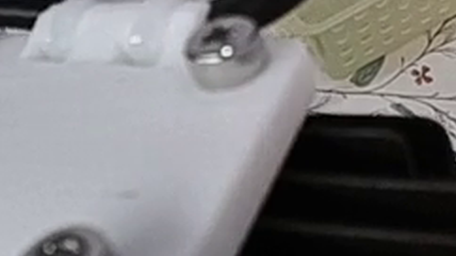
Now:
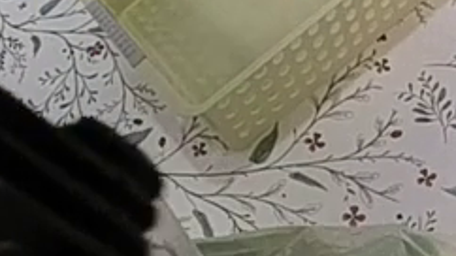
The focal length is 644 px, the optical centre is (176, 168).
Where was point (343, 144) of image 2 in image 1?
[452, 83]
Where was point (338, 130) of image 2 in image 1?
[448, 68]
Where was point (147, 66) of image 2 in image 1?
out of view
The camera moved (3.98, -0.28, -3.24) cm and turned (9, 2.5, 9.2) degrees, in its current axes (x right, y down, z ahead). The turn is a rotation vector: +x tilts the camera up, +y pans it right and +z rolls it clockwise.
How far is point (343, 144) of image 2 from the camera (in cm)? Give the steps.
Same point in image 1: (452, 83)
Lens distortion: too large to triangulate
Depth by eye ≈ 43.4 cm
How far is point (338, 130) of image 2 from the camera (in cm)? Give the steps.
Same point in image 1: (448, 68)
Lens distortion: too large to triangulate
Depth by eye ≈ 43.9 cm
